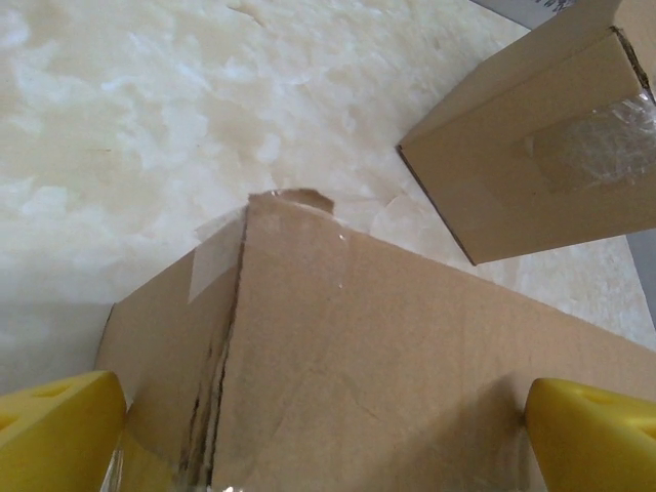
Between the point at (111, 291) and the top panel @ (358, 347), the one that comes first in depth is the top panel @ (358, 347).
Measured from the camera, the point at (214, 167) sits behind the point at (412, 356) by 162 millimeters.
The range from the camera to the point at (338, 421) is 73 millimeters.
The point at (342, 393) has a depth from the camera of 74 millimeters.
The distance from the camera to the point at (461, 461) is 83 millimeters.
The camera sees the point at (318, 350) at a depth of 74 millimeters.
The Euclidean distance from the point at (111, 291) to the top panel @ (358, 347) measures 165 millimeters.
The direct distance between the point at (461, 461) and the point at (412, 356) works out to 24 millimeters.
